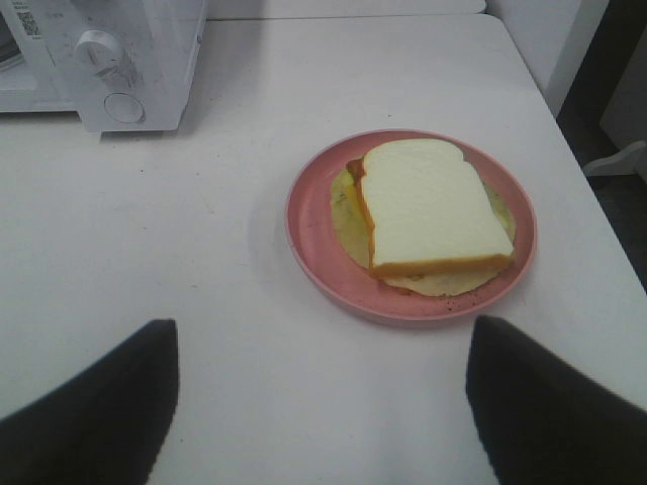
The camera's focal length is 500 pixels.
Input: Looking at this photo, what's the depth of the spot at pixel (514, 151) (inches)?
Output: around 20.5 inches
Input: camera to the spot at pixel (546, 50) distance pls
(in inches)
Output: around 22.9 inches
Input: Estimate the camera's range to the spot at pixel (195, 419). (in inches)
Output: around 13.8 inches
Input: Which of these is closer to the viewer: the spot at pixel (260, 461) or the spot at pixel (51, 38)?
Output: the spot at pixel (260, 461)
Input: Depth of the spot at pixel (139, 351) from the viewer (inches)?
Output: around 3.8 inches
